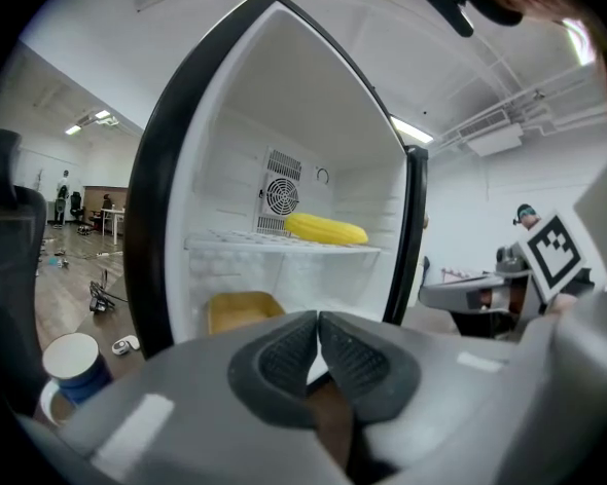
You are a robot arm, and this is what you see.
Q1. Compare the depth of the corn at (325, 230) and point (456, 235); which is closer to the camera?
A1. I'd say the corn at (325, 230).

